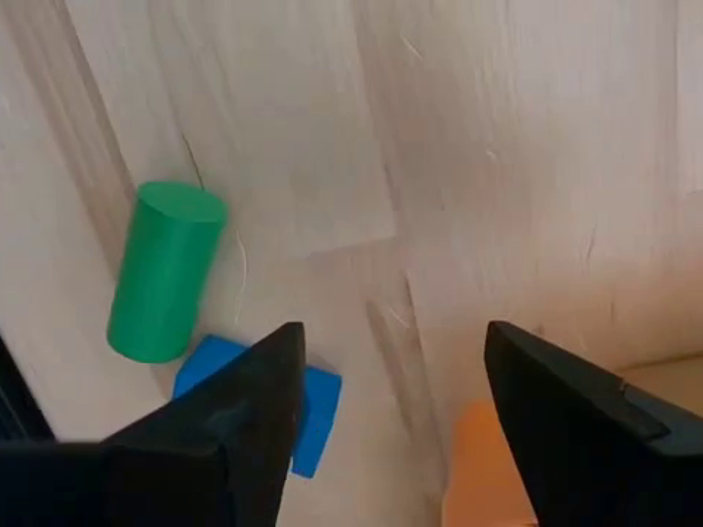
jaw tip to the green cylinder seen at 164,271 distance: 0.09 metres
